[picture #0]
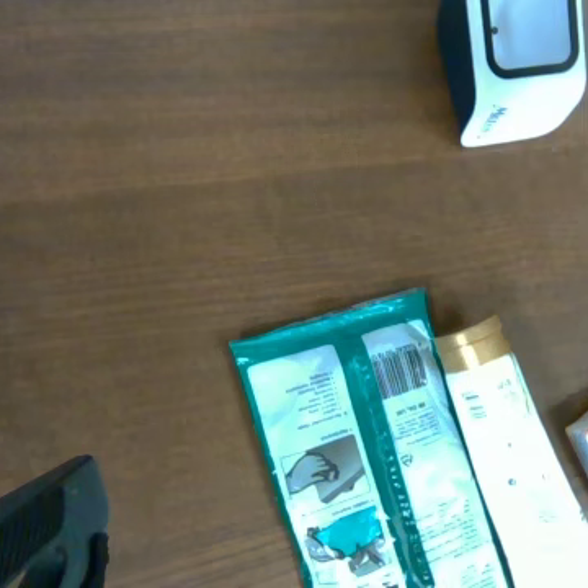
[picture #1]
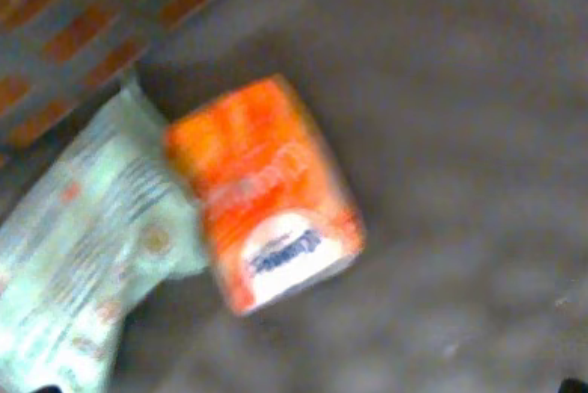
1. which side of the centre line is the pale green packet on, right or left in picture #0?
right
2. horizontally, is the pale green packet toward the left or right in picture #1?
left
